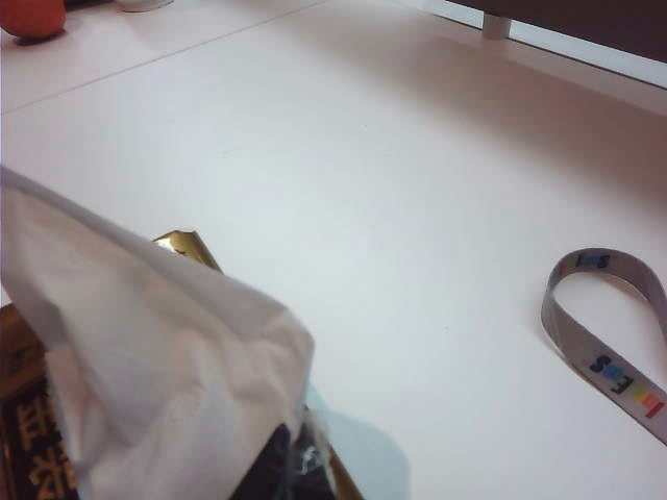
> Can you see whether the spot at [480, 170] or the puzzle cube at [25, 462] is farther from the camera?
The camera can't see the puzzle cube from here.
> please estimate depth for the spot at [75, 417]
The spot at [75, 417] sits about 12.0 cm away.
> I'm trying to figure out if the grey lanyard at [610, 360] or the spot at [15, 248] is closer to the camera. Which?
The spot at [15, 248] sits closer.
